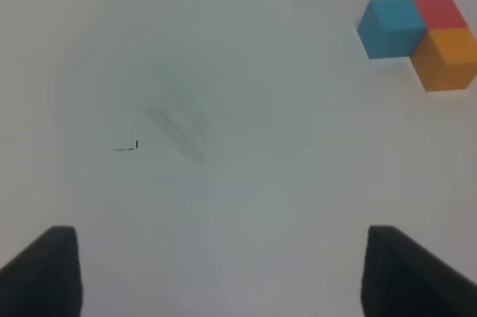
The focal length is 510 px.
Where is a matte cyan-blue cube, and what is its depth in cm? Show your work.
Location: (391, 28)
Edge pixels: (358, 29), (425, 25)
Size in the image = sqrt((425 - 358)^2 + (29 - 25)^2) = 67 px
Actual size ≈ 6.0 cm
Distance = focal length * actual size / size in the image = 510 * 6.0 / 67 = 45.7 cm
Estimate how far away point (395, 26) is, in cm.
43.4
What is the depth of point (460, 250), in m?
0.357
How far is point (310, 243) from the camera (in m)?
0.354
